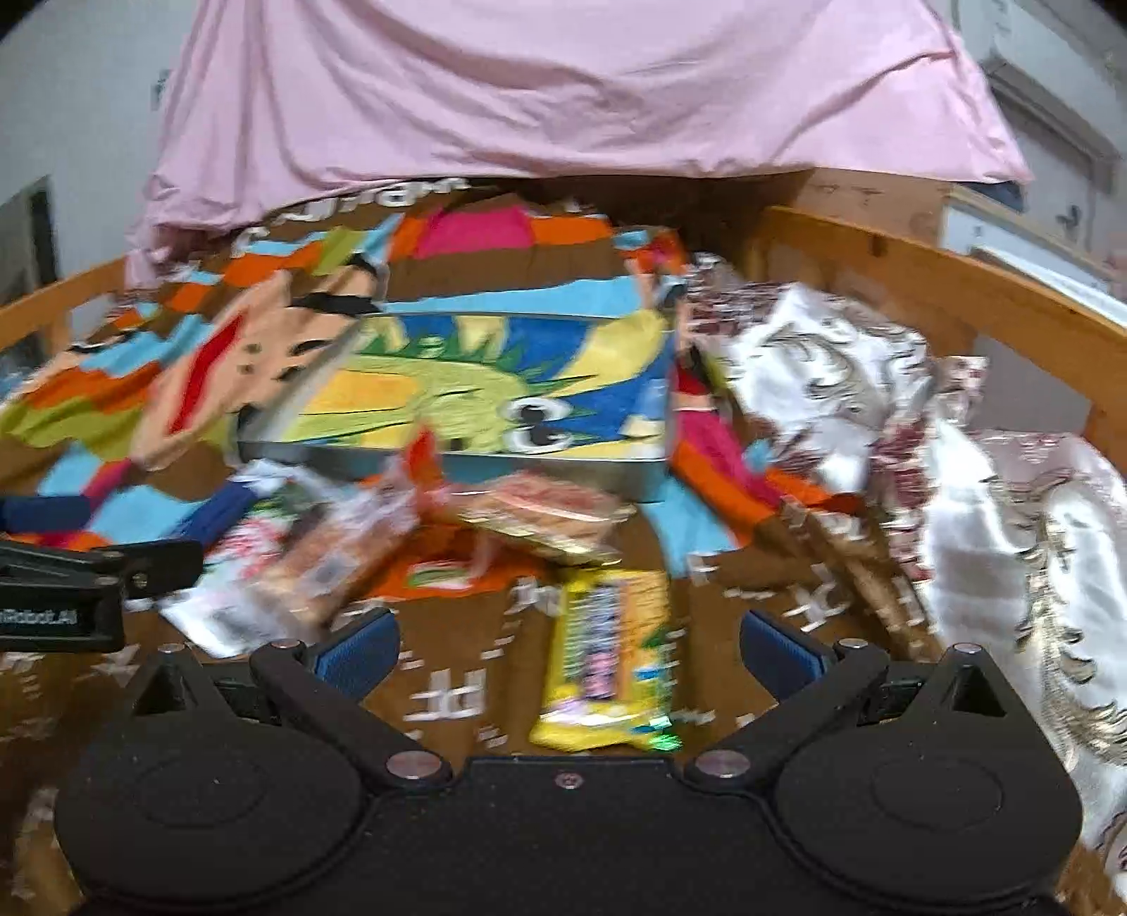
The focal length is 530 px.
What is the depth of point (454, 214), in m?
0.642
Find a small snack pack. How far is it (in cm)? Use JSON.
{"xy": [608, 691], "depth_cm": 21.5}
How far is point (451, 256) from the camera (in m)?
0.609
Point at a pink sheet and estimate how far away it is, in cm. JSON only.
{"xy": [291, 100], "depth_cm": 66.9}
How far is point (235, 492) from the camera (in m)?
0.344
